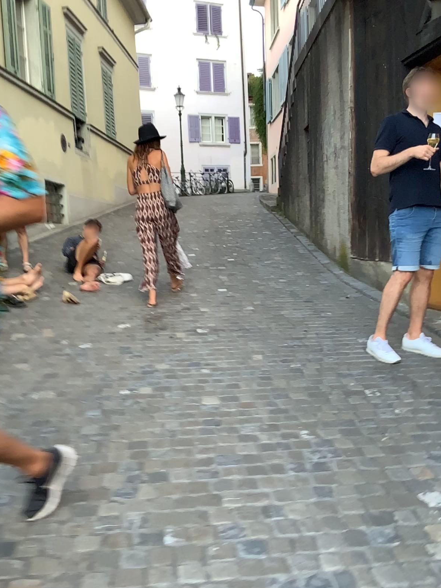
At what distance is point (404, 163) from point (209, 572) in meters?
2.86

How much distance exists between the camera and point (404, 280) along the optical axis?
3.96 meters

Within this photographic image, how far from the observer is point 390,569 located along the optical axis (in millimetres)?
1899

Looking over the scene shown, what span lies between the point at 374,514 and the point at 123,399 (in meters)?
1.59

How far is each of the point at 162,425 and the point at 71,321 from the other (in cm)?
187

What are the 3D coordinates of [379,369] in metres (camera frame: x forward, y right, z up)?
(3.75, 1.01, -0.48)

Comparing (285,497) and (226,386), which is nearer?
(285,497)

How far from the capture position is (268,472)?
251cm

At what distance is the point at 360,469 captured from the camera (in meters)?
2.51

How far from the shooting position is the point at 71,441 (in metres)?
2.80

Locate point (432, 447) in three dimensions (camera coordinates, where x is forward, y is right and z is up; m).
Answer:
(2.71, 0.97, -0.70)

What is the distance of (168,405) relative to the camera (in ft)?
10.6

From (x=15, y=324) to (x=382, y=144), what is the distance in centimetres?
292

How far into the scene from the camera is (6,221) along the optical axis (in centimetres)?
173

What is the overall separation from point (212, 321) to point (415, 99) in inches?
86.0

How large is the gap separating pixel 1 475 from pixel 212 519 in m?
0.85

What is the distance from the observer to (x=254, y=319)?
15.7 feet

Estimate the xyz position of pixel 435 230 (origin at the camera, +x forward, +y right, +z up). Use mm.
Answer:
(3946, 1435, 425)

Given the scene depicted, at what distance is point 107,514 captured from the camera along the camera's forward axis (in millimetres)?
2207
